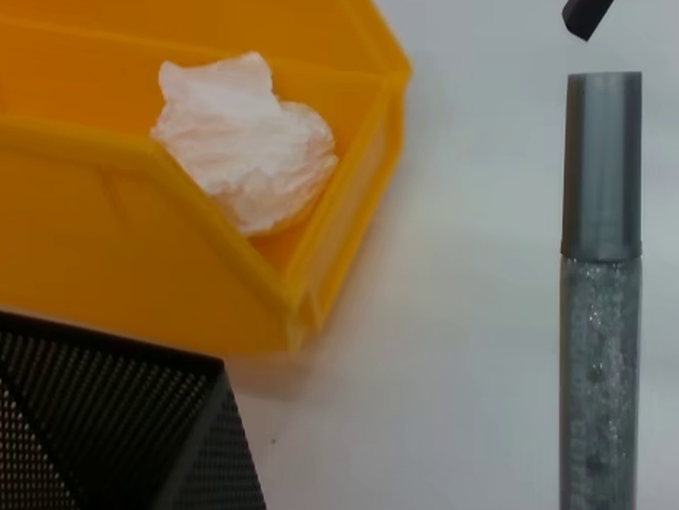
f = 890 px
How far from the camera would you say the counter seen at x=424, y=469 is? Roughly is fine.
31 centimeters
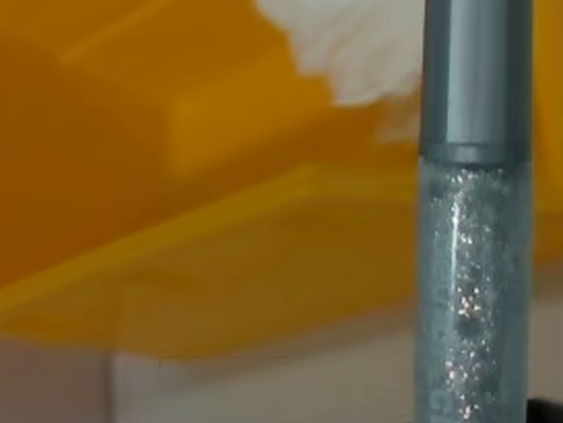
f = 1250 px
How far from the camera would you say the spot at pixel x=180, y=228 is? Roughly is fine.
32 centimeters
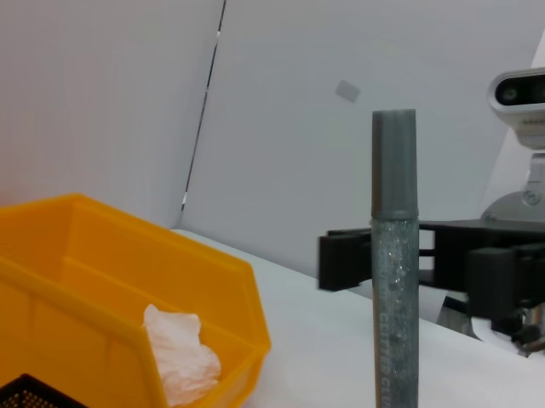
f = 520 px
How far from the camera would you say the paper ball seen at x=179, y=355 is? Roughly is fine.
39 centimeters
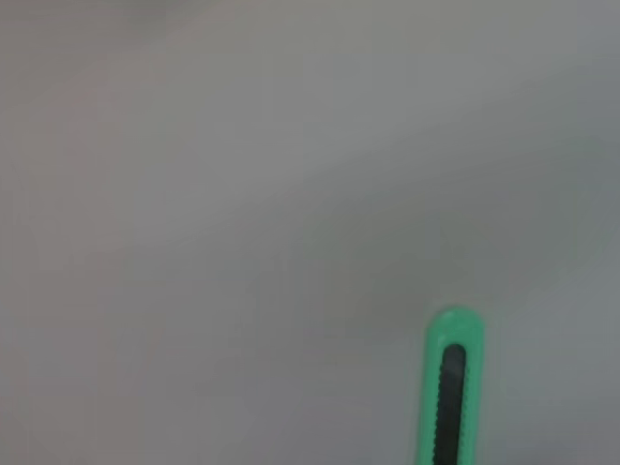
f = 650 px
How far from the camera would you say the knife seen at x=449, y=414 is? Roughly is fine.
19 centimeters
